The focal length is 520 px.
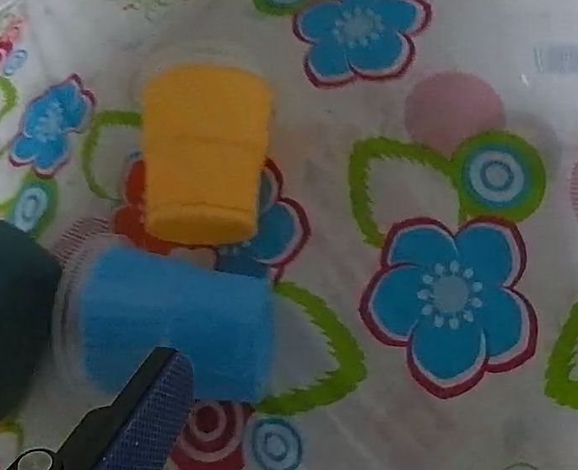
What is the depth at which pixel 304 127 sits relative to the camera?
11.18 inches

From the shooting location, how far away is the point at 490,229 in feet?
0.773

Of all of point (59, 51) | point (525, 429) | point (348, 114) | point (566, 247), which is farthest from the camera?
point (59, 51)

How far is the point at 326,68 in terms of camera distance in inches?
11.66

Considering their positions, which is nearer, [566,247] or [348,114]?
[566,247]

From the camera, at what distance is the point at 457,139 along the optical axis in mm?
257

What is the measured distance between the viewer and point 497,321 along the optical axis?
0.219 m

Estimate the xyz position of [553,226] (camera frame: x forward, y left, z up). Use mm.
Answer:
(227, -127, 3)

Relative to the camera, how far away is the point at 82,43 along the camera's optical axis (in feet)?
1.214

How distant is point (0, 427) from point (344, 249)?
0.774 feet

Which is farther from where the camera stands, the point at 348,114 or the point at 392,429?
the point at 348,114

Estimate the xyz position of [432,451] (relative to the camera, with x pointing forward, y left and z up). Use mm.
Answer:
(206, -59, -95)

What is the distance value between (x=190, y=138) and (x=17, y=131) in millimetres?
210

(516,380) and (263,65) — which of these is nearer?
(516,380)

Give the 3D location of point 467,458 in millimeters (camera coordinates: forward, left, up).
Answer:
(201, -73, -98)

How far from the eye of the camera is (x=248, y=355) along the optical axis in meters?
0.198

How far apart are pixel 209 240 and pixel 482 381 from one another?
5.78 inches

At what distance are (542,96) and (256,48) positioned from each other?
0.583ft

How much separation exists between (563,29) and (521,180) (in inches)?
4.47

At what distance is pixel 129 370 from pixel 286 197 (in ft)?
0.397

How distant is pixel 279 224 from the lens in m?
0.265

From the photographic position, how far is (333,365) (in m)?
0.232

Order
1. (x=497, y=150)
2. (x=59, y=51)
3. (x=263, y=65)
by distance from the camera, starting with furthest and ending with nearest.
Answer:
(x=59, y=51), (x=263, y=65), (x=497, y=150)
